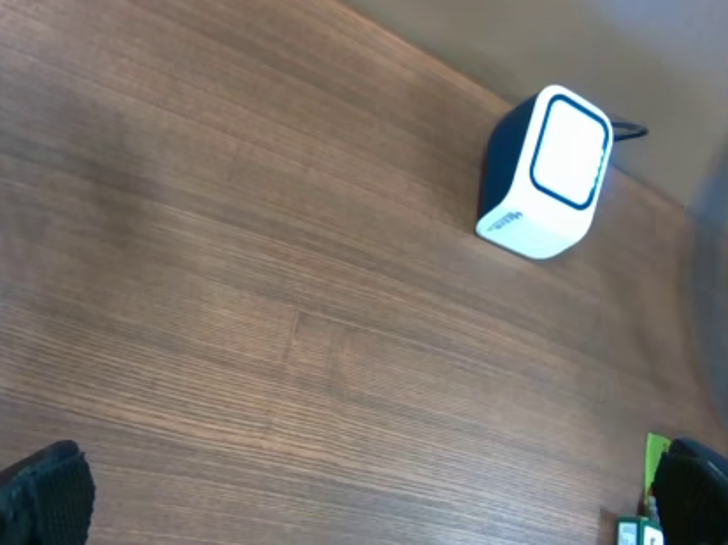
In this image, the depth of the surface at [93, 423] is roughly 31.7 centimetres.
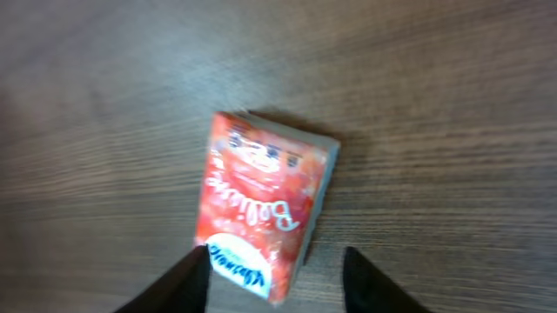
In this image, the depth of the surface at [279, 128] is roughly 12.0 centimetres.
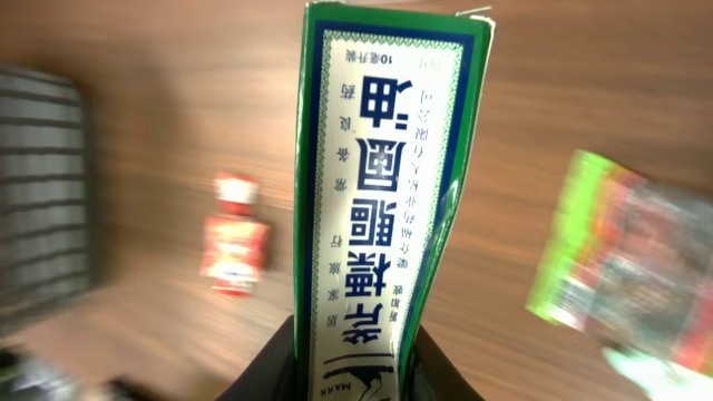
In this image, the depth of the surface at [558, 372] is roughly 31.9 centimetres.
